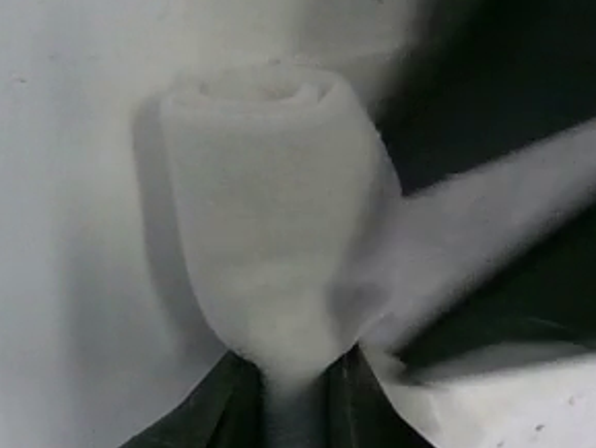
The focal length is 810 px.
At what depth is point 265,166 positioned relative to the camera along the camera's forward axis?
4.99 inches

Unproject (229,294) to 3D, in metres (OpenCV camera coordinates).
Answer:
(-0.011, 0.011, 0.129)

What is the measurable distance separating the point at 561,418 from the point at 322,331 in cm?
7.9

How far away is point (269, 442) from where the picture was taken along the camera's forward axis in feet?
0.464

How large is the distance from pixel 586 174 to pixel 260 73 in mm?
70

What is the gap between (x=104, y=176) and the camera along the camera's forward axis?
0.135 meters

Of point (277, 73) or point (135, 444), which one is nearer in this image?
point (135, 444)

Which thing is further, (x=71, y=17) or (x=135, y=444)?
(x=71, y=17)

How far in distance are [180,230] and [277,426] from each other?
0.038m

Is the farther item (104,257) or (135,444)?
(104,257)

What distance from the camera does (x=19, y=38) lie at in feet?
0.409

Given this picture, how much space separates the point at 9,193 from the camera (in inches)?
5.20

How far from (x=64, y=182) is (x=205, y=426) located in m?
0.053

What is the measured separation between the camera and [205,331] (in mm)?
150

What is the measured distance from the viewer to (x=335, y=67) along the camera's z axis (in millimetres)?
140

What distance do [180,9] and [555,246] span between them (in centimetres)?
7.2

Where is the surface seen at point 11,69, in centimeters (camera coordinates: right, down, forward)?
(-4.4, -2.3, 12.6)

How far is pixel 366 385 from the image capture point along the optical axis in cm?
11.8

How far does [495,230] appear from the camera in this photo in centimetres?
16.0

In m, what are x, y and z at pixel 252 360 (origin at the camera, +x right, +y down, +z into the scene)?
(-0.007, 0.022, 0.131)

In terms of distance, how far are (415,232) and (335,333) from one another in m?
0.030
